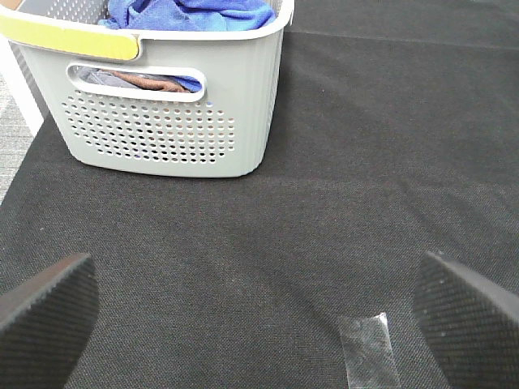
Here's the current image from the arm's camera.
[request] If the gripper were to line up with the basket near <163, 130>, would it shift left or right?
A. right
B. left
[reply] B
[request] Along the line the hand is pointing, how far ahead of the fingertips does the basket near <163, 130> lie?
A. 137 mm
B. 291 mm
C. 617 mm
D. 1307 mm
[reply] B
